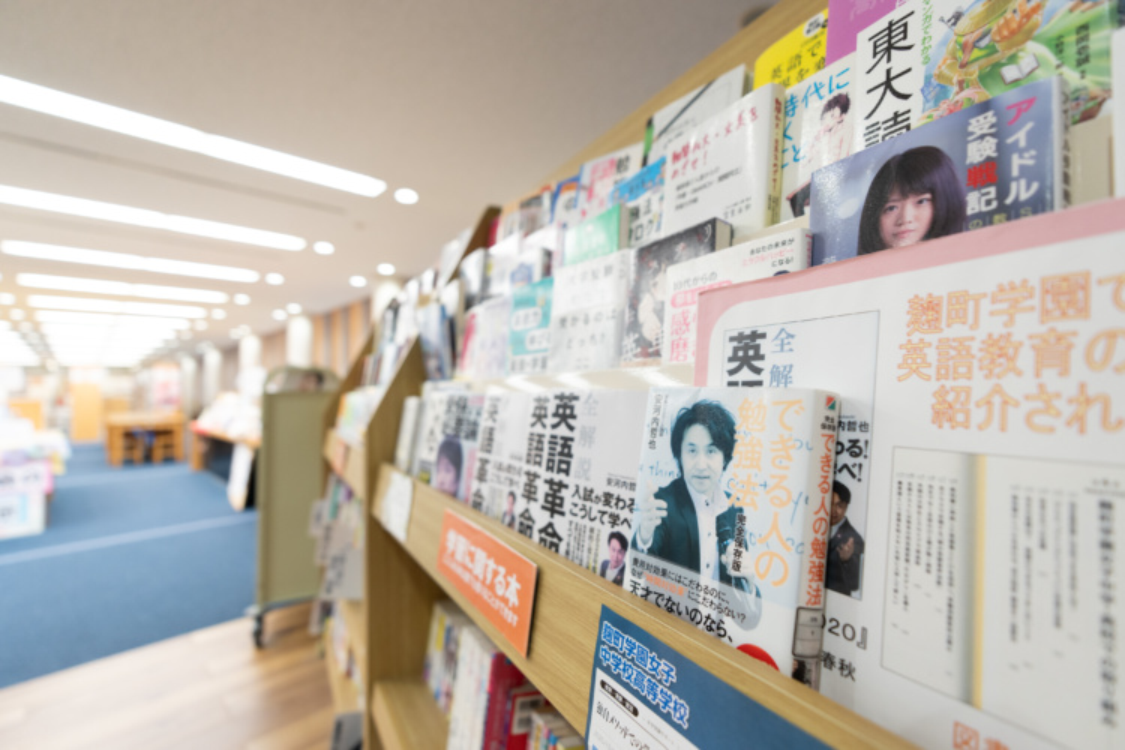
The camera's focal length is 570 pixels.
The yellow book cover @ 794,54 is it farther from camera than the book spine @ 815,540? Yes or no?
Yes
The magazine cover @ 737,516 is it farther from camera than point 1047,228? Yes or no?
Yes
What's the depth of point 762,471 in this frame? Report lengths in m. No need to be exact. Reply in plain English.
Depth: 0.35 meters.
In this picture, how far from the camera is point 786,525? Report lengths in m. No need to be exact. Reply in plain English.
About 0.34 meters.
So how far is the magazine cover @ 737,516 from the yellow book cover @ 794,54? Report lengths in m. No need to be exact. Reply in plain English.
roughly 0.41 meters
Please report the distance between the lens and point 947,165. Report lengths in m. No need to be exact. Reply in plain English.
Somewhere near 0.35 meters.
What's the 3D distance the book spine @ 815,540 to point 1047,228? Report lengths in m. No need to be exact. Reply in plain English.
approx 0.20 meters
